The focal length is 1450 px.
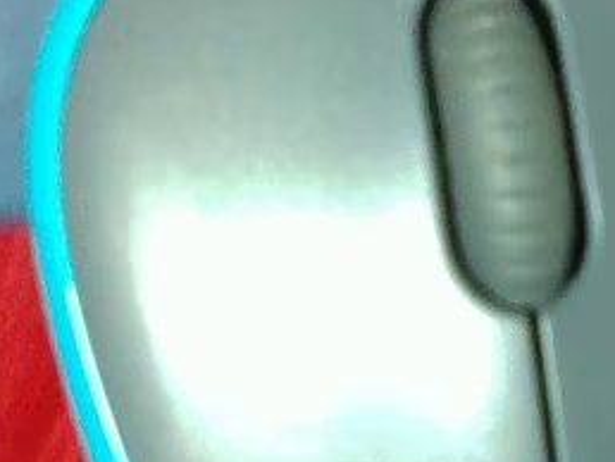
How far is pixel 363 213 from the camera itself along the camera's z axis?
0.270ft

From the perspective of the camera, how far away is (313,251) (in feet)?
0.270

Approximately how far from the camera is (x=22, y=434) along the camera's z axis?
10.54 inches

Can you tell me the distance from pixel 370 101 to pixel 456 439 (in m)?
0.020

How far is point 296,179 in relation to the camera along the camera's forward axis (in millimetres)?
82

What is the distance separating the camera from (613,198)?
0.274 ft

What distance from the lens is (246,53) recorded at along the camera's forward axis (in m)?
0.084

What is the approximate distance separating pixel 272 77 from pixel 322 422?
0.020 meters

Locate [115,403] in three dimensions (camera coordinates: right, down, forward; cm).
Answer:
(-1.1, 1.0, 8.6)

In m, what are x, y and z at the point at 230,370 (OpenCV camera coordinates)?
(-0.004, 0.008, 0.083)

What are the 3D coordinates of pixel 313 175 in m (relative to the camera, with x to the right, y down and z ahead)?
(0.000, -0.003, 0.082)

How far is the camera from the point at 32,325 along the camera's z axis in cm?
26.5

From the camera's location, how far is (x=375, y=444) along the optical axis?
83mm

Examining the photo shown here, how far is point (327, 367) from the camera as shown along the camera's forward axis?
0.083m
